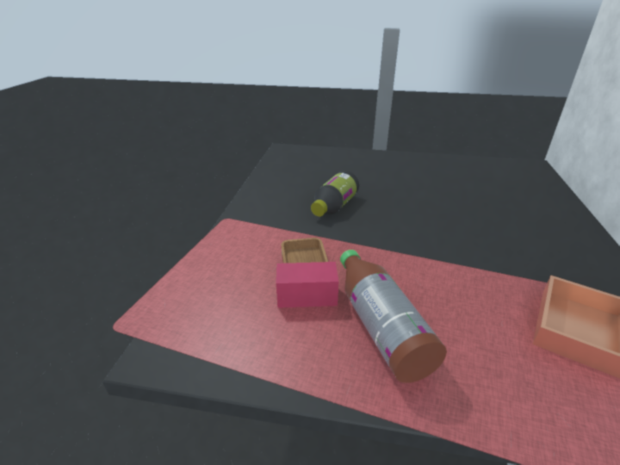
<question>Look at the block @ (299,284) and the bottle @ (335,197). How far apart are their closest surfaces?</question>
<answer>18 centimetres</answer>
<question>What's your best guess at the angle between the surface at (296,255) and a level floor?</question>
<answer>0 degrees</answer>
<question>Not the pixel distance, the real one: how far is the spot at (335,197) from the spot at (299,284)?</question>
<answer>26 centimetres</answer>
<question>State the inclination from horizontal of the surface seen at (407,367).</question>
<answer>90 degrees</answer>
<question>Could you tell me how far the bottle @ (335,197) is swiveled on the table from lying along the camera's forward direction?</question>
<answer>30 degrees</answer>
